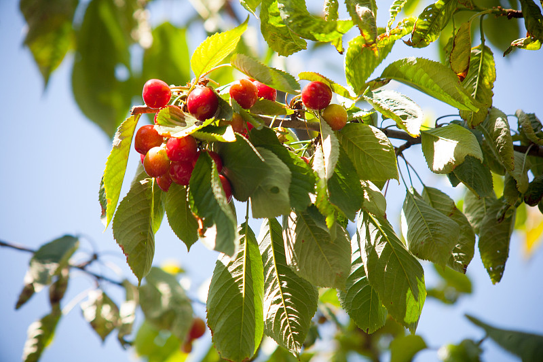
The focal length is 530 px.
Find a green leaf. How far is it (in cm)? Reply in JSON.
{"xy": [284, 292], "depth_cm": 33.0}
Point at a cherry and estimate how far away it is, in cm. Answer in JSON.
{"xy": [202, 102], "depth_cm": 28.9}
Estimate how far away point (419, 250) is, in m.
0.336
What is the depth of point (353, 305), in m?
0.345
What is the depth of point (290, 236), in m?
0.314
